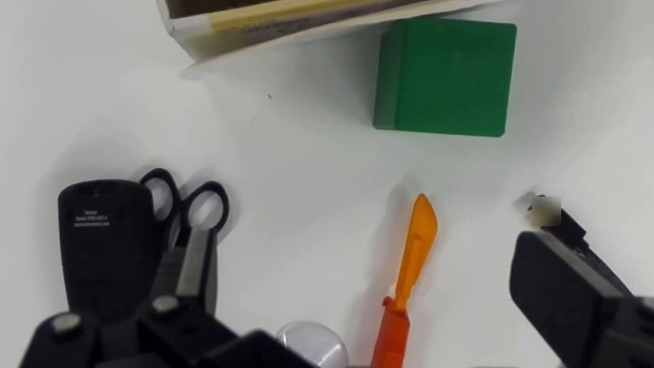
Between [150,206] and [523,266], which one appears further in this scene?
[150,206]

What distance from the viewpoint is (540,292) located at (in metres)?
0.152

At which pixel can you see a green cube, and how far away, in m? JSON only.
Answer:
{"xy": [455, 78], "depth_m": 0.247}

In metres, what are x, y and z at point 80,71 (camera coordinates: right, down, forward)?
(-0.130, -0.059, 0.272)

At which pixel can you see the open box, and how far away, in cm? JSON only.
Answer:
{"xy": [310, 13], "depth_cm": 19.7}

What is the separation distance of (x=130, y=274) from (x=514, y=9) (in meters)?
0.239

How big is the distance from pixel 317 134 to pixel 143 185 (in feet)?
0.311

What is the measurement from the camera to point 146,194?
0.263 meters

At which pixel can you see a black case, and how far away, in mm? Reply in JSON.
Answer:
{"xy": [105, 239], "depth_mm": 253}

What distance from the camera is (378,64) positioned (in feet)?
0.955

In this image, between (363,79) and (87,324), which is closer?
(87,324)

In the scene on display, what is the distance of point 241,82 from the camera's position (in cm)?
28.3

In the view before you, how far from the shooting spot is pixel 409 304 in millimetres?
309

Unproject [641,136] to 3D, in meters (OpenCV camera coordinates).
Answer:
(0.165, -0.026, 0.314)

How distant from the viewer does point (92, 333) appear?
0.100 m

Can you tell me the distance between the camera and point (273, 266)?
11.67 inches

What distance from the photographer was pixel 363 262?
0.993 ft

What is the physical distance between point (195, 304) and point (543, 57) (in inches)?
9.94

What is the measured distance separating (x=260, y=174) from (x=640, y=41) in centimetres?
21.0

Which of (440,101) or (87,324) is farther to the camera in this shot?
(440,101)
